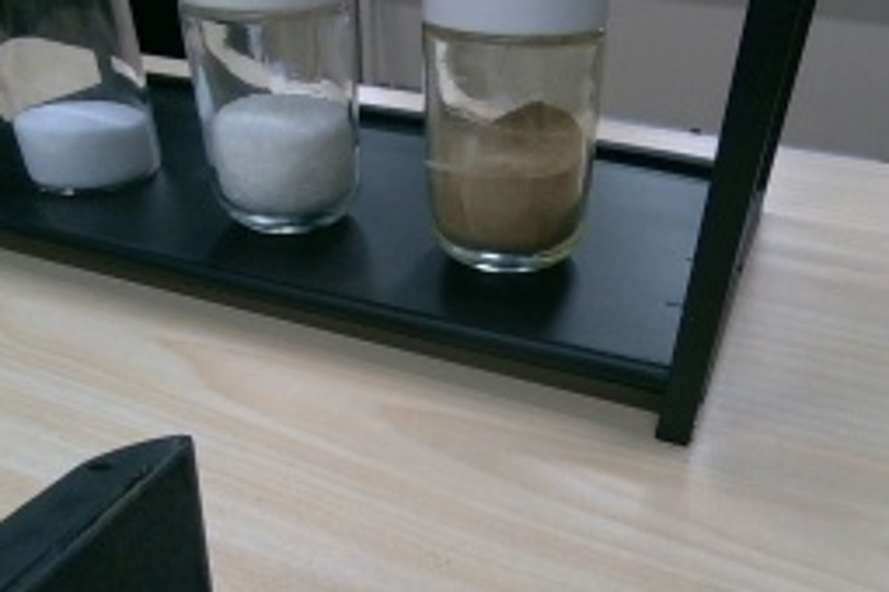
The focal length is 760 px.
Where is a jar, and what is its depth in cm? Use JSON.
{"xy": [266, 40], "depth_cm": 25.2}
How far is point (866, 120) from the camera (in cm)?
146.1
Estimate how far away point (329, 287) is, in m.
0.268
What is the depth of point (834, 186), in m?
0.413
